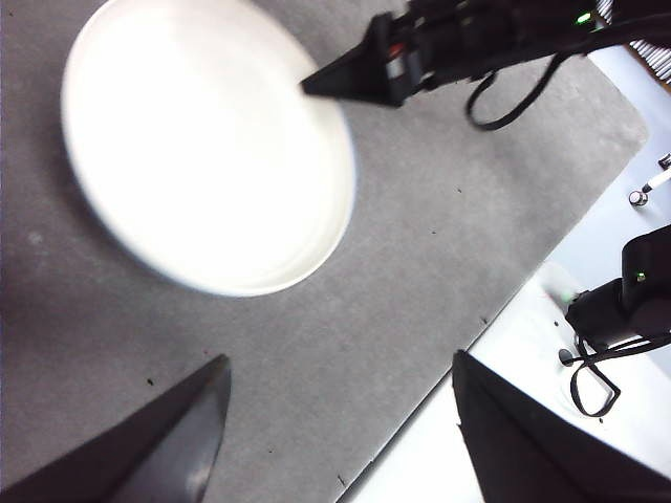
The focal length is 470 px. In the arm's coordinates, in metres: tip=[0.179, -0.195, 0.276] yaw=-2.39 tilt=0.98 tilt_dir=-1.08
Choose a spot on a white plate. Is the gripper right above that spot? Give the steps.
White plate: pixel (204, 141)
Spot straight below the gripper: (209, 488)
Gap right in the image ≈ -0.048 m
Gap up in the image ≈ 0.209 m
Image right, in the arm's axes = (cos(yaw), sin(yaw)) = (cos(-2.39), sin(-2.39)) = (-0.731, -0.683)
Image up, in the arm's axes = (-sin(yaw), cos(yaw)) = (0.683, -0.731)
Move = gap right × image right + gap up × image up = -0.048 × (-0.731, -0.683) + 0.209 × (0.683, -0.731) = (0.178, -0.120) m
Goal = tip + move = (0.179, -0.195) + (0.178, -0.120) = (0.357, -0.315) m
Distance to move = √(0.178² + (-0.120)²) = 0.215 m
Lined up (within 0.02 m)? 0.215 ≥ 0.02, so no
